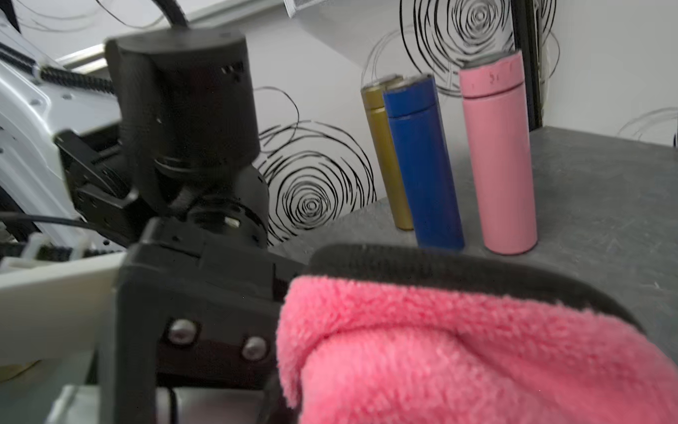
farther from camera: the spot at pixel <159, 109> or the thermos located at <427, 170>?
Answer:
thermos located at <427, 170>
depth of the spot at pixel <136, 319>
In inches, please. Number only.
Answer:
3.4
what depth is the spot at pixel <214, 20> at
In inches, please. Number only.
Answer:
22.0
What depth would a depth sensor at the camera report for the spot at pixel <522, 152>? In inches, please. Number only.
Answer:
14.6
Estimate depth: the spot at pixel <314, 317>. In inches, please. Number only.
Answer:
2.5
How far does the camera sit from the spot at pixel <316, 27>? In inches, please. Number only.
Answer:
24.4
